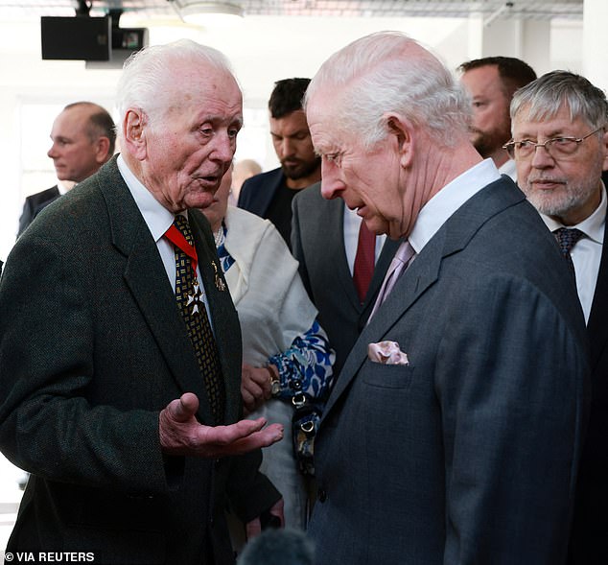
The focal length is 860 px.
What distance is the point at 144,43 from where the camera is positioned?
25.0ft

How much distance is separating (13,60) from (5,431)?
13.0 m

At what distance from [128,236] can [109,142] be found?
3.94 m

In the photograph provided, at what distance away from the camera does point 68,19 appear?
705 centimetres

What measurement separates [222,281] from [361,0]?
6.01m

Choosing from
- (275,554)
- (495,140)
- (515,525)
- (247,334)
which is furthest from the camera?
(495,140)

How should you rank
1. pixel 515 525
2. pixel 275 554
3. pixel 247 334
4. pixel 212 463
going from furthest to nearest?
pixel 247 334, pixel 212 463, pixel 515 525, pixel 275 554

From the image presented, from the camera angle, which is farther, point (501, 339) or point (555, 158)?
point (555, 158)

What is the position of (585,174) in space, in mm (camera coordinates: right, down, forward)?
(908, -350, 2787)

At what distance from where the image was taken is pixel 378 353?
1.58 m

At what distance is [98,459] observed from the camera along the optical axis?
5.25 ft

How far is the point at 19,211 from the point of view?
44.9ft

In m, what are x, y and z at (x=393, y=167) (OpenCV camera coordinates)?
(0.17, -0.22, 1.67)

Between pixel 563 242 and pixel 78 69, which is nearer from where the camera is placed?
pixel 563 242

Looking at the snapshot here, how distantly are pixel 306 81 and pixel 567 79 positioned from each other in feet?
4.93

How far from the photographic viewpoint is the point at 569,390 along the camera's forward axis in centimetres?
140

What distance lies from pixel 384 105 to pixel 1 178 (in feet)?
43.0

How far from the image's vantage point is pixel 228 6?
299 inches

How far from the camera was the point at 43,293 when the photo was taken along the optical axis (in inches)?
64.4

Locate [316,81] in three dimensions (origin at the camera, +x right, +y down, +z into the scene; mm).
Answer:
(26, -400, 1715)

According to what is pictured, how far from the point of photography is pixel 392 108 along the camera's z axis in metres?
1.61

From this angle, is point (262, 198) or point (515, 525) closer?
point (515, 525)

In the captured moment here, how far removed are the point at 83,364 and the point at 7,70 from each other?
42.6 feet
